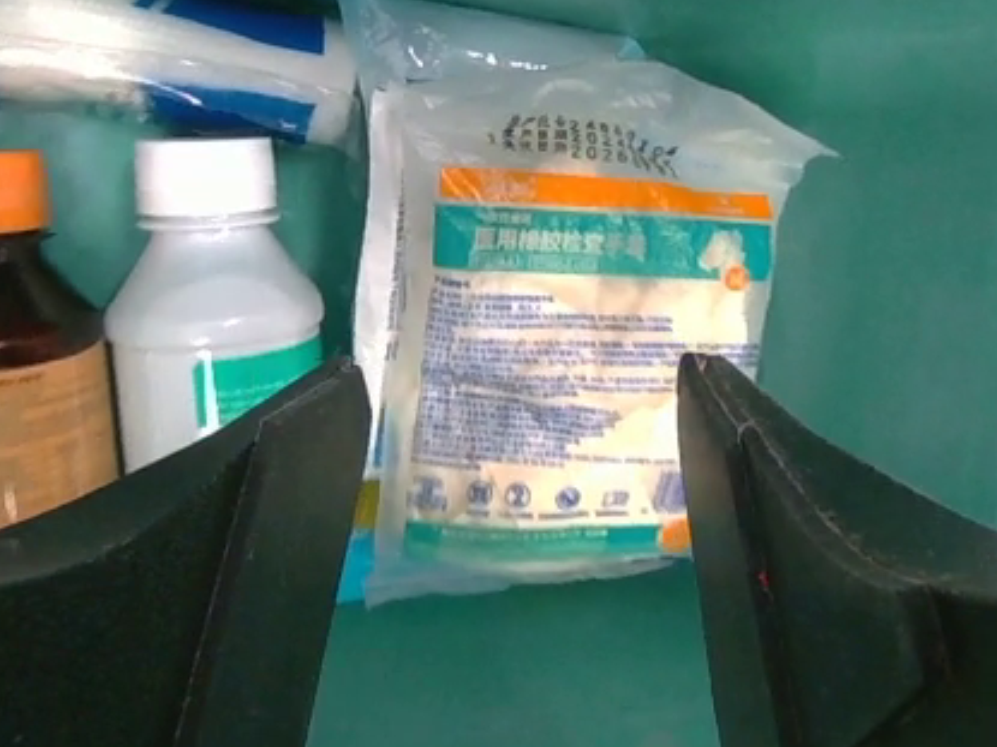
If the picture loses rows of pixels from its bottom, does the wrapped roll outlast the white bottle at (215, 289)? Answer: yes
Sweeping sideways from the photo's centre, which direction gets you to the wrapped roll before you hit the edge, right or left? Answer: left
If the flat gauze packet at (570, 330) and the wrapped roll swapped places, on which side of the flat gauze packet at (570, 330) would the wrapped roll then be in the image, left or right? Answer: right
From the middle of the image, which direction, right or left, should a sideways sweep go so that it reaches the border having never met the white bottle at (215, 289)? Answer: right
